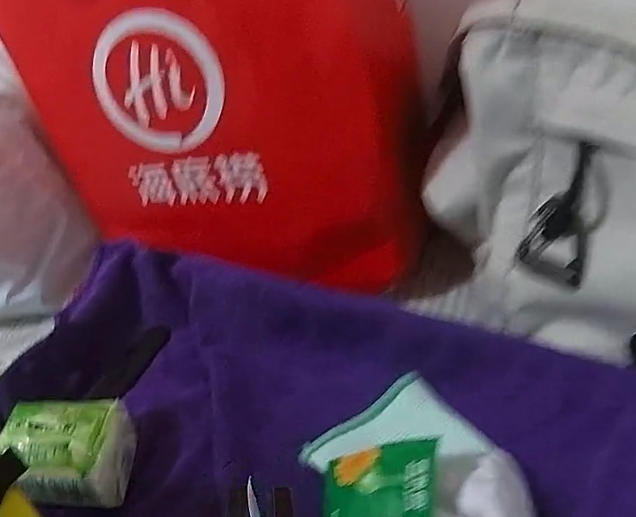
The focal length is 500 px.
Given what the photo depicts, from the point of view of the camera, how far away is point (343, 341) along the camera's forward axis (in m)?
0.258

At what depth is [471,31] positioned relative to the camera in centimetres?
21.2

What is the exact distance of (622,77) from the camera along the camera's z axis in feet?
0.554

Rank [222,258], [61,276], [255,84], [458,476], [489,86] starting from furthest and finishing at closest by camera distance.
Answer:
1. [61,276]
2. [222,258]
3. [255,84]
4. [489,86]
5. [458,476]

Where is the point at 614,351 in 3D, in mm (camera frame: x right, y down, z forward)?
(138, 34, 198)

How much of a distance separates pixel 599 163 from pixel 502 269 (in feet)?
0.231

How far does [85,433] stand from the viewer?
213mm

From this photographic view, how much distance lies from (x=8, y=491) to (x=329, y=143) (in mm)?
210

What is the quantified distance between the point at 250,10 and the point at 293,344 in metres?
0.176

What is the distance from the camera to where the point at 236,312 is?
0.943 feet

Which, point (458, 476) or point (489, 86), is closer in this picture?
point (458, 476)

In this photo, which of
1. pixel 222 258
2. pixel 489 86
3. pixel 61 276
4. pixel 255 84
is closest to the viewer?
pixel 489 86

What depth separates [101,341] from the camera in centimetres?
29.9

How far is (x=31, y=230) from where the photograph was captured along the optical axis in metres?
0.338

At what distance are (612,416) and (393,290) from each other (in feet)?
0.497

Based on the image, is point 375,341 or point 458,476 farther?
point 375,341

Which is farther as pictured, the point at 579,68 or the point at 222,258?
the point at 222,258

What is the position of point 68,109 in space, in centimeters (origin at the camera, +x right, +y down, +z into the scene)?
(-15.4, -10.4, 28.3)

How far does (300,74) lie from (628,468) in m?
0.223

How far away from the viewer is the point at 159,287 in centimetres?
31.1

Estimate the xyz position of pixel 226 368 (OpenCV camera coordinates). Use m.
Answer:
(-0.051, 0.061, 0.272)

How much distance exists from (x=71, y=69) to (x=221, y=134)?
0.106 meters

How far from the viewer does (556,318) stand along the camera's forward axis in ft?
0.699
